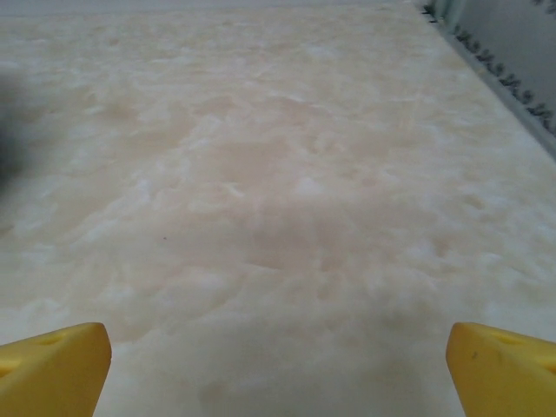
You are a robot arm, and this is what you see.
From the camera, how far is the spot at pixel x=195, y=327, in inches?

6.8

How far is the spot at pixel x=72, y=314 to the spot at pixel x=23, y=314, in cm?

2.6

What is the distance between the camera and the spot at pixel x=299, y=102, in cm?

30.1

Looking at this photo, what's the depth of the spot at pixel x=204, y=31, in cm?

39.3

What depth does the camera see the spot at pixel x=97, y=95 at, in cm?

30.6

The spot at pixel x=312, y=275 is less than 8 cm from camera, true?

No.

